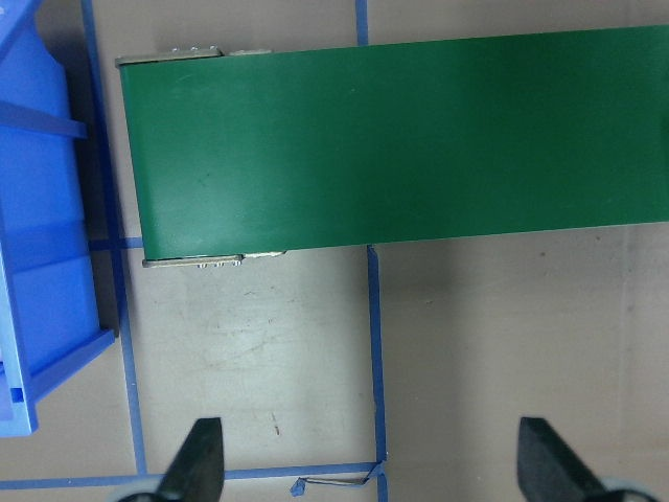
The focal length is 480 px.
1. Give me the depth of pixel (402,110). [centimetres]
It's about 37.2 cm away.
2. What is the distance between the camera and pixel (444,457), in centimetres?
Around 48.6 cm.
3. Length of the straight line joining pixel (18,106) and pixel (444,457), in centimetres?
My estimate is 47.8 cm.
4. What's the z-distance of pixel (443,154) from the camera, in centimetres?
About 37.7 cm.
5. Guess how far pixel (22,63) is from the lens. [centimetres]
Looks like 35.8 cm.
